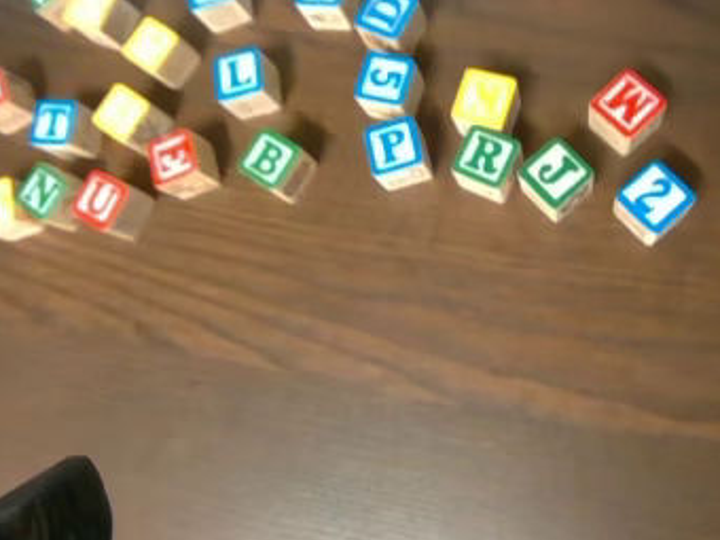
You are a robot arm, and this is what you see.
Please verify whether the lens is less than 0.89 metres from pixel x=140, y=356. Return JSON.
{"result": true}
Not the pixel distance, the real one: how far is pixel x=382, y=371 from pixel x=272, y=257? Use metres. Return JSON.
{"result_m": 0.099}
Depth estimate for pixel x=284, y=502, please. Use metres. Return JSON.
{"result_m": 0.401}
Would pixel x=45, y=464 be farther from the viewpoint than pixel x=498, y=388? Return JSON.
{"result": true}
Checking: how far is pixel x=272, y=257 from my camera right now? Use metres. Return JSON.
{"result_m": 0.429}
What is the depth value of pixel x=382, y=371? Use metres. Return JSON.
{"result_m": 0.396}
